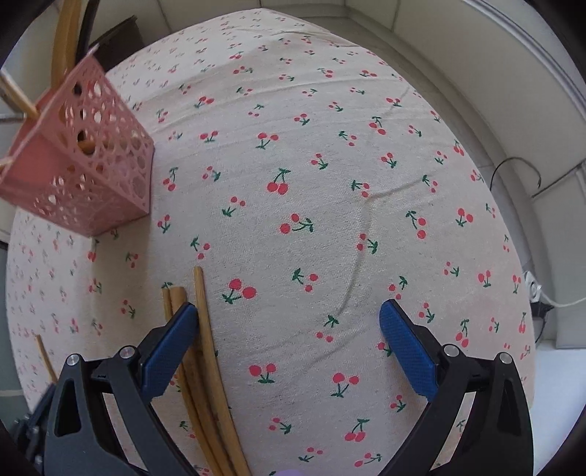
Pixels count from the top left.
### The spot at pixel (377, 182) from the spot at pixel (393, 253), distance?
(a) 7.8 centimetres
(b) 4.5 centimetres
(b)

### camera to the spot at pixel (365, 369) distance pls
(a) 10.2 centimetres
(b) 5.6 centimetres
(a)

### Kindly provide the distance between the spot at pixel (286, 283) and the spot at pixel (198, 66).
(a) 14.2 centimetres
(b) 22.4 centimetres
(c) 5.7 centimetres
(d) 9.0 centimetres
(b)

